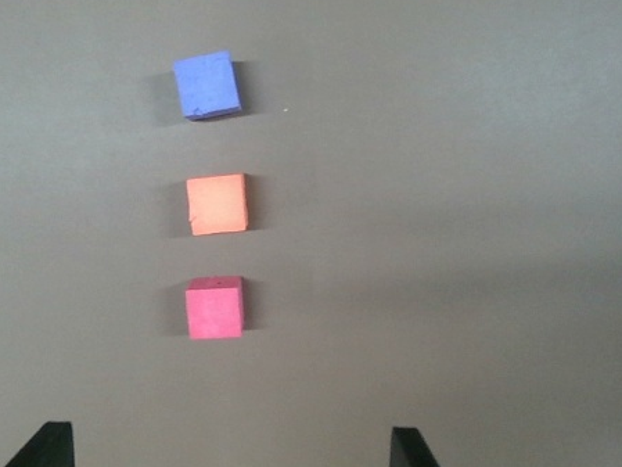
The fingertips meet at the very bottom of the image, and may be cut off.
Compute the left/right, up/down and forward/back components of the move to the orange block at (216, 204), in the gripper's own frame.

Left: 4.6 cm; up: 7.9 cm; forward: 43.3 cm.

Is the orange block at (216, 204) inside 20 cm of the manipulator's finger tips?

Nope.

